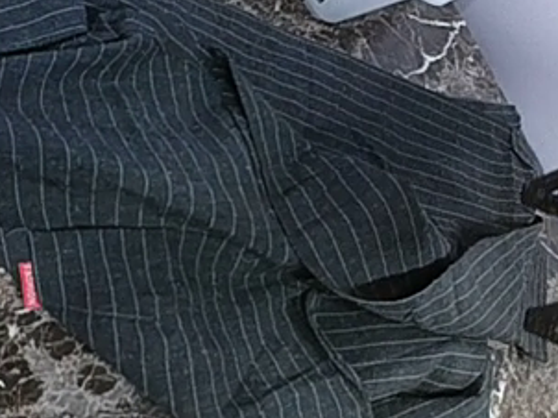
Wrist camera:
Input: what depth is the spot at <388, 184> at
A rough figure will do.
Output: about 35cm
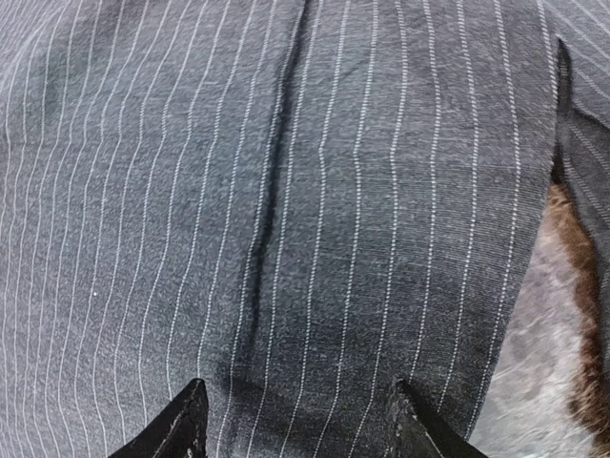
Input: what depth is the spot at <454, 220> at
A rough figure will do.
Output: about 9cm
